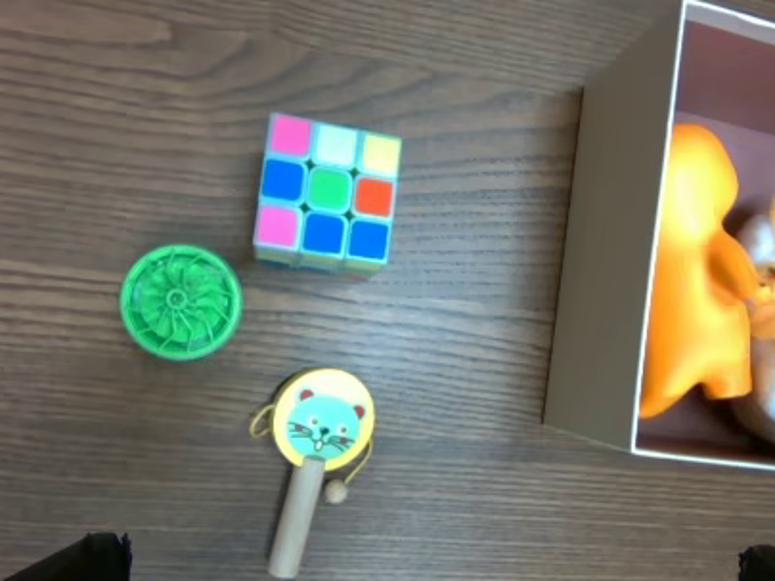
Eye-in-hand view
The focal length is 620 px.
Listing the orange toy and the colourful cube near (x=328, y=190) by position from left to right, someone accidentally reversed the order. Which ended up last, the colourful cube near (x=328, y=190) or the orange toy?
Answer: the colourful cube
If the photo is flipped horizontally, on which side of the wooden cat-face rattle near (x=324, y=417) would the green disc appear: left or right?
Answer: right
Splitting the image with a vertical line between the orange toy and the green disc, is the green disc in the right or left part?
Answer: left
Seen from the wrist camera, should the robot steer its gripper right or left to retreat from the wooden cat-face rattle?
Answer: right
